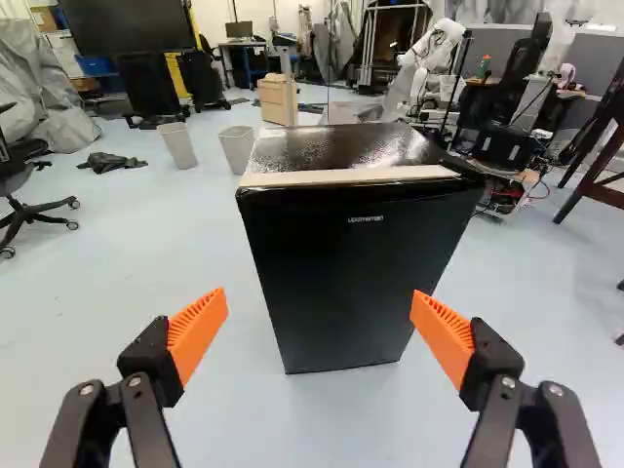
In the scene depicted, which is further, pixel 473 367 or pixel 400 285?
pixel 400 285

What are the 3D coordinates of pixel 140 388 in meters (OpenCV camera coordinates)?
(-0.078, 0.062, 0.098)

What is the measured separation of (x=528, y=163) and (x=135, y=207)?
2.878 m

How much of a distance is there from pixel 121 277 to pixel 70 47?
202.02 inches

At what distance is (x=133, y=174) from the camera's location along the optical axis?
2.420 m

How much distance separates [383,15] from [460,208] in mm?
5523

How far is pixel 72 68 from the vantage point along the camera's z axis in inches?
151.76

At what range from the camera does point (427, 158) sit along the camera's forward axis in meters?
0.531

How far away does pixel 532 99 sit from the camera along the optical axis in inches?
58.44

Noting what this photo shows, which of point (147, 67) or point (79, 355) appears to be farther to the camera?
point (147, 67)

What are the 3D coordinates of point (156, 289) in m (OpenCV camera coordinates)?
(-0.907, 0.247, 1.265)

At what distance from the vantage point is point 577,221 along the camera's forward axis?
1735 mm

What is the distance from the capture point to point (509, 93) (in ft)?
6.792

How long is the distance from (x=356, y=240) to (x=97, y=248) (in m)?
1.888

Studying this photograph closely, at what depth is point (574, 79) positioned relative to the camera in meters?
2.264

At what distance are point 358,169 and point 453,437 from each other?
932mm

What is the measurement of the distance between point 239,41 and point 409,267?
7153 millimetres

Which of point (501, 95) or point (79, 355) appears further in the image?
point (501, 95)

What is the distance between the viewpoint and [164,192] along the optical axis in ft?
6.880

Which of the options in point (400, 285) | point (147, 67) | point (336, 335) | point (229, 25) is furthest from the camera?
point (229, 25)

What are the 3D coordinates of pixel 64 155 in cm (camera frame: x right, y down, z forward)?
(-338.6, -116.4, 294.5)

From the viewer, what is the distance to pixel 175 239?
1585 mm

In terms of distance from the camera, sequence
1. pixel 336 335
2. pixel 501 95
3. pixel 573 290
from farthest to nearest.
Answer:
1. pixel 501 95
2. pixel 573 290
3. pixel 336 335
